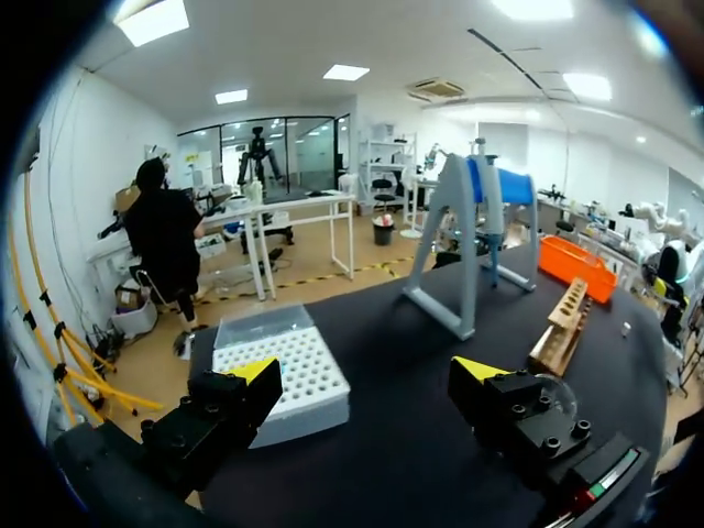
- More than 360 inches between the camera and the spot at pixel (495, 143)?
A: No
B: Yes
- A
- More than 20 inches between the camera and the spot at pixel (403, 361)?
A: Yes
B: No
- B
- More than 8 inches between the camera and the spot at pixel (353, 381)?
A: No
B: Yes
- B
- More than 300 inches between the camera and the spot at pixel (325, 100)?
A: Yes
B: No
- B
